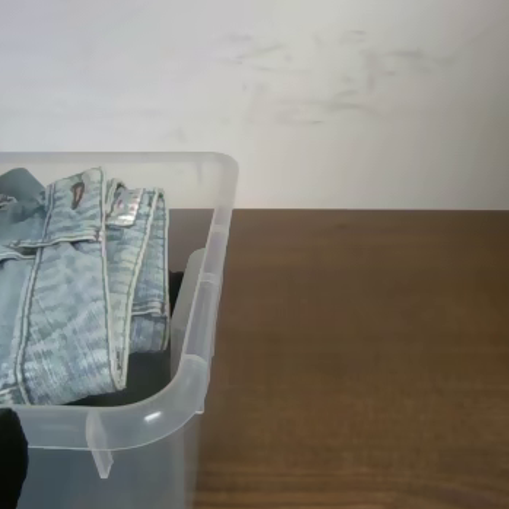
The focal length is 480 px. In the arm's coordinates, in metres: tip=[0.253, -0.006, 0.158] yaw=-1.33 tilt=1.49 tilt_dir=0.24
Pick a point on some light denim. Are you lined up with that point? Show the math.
Light denim: pixel (15, 327)
Spot straight below the gripper: below the image
Gap right in the image ≈ -0.107 m
Gap up in the image ≈ 0.106 m
Image right, in the arm's axes = (cos(yaw), sin(yaw)) = (cos(-1.33), sin(-1.33)) = (0.238, -0.971)
Image up, in the arm's axes = (-sin(yaw), cos(yaw)) = (0.971, 0.238)
Move = gap right × image right + gap up × image up = -0.107 × (0.238, -0.971) + 0.106 × (0.971, 0.238) = (0.077, 0.129) m
Target = tip + move = (0.253, -0.006) + (0.077, 0.129) = (0.330, 0.123) m
Length of the move = √(0.077² + 0.129²) = 0.150 m
Lined up (within 0.02 m)? 0.150 ≥ 0.02, so no
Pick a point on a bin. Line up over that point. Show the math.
Bin: pixel (113, 454)
Spot straight below the gripper: below the image
Gap right in the image ≈ -0.041 m
Gap up in the image ≈ 0.029 m
Image right, in the arm's axes = (cos(yaw), sin(yaw)) = (cos(-1.33), sin(-1.33)) = (0.238, -0.971)
Image up, in the arm's axes = (-sin(yaw), cos(yaw)) = (0.971, 0.238)
Move = gap right × image right + gap up × image up = -0.041 × (0.238, -0.971) + 0.029 × (0.971, 0.238) = (0.018, 0.047) m
Target = tip + move = (0.253, -0.006) + (0.018, 0.047) = (0.271, 0.041) m
Length of the move = √(0.018² + 0.047²) = 0.050 m
Lined up before moving (within 0.02 m)? 0.050 ≥ 0.02, so no
